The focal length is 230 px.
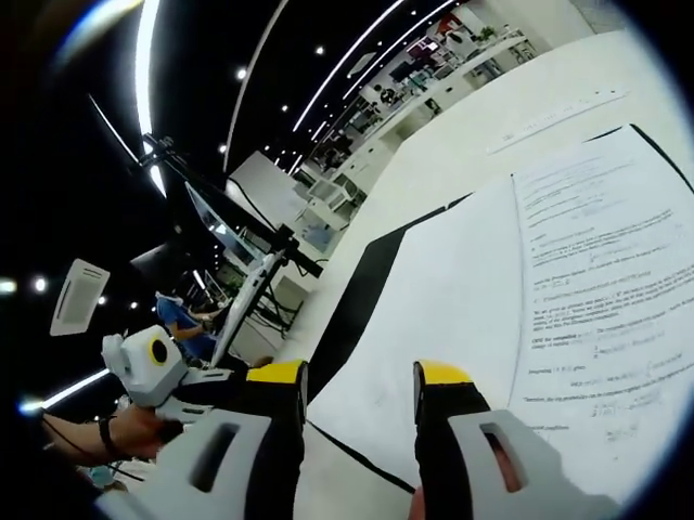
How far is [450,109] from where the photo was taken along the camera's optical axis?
2.221ft

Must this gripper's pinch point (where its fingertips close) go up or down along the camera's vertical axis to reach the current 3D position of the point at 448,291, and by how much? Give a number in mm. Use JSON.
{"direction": "up", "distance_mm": 38}

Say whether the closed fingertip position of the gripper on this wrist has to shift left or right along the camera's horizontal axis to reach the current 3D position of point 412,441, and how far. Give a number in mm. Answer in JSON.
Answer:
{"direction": "right", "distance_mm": 35}

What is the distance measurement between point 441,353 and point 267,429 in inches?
5.69

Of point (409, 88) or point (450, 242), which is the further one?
point (409, 88)

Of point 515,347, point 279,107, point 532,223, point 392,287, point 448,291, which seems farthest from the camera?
point 279,107

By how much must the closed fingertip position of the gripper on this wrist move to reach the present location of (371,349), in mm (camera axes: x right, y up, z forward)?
(13, -28, 109)

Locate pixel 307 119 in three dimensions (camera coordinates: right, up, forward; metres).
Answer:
(-1.157, 3.500, 4.622)

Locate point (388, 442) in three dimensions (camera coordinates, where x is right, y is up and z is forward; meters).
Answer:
(0.025, -0.134, 0.134)

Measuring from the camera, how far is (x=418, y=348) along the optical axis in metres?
0.18

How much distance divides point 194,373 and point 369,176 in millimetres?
2702

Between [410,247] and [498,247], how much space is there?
0.14 metres

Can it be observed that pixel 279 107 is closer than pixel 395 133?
No

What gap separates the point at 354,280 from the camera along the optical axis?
1.285ft

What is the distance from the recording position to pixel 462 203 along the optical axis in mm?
262

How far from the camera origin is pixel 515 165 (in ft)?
0.71

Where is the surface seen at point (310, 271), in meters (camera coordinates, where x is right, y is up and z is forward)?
(-0.127, -0.017, 0.640)

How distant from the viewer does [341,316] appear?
1.133ft

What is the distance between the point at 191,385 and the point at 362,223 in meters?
0.50

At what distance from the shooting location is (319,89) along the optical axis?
394.1cm

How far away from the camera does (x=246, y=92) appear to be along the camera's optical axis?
2.39 meters

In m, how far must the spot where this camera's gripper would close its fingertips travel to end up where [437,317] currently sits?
0.09

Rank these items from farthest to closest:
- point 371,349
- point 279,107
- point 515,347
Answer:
point 279,107, point 371,349, point 515,347

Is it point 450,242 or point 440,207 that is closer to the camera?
point 450,242

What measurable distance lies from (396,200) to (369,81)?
575.4 centimetres

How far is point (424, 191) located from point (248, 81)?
325.9 cm

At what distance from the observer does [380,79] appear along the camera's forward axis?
4.15 metres
